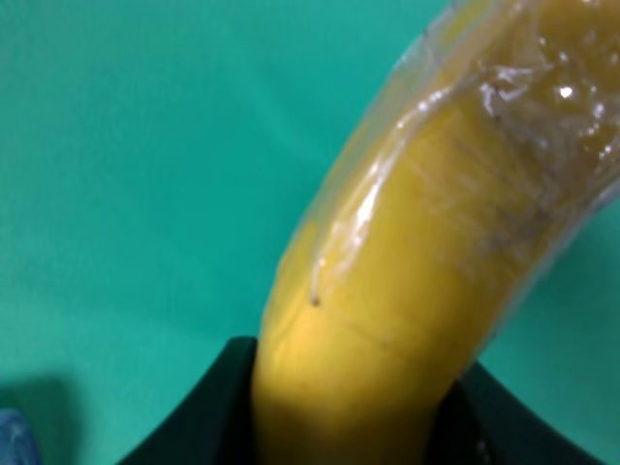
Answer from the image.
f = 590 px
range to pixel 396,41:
35 centimetres.
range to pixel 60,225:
33 centimetres.
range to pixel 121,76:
34 centimetres.
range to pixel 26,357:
31 centimetres.
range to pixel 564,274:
33 centimetres.
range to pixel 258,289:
33 centimetres.
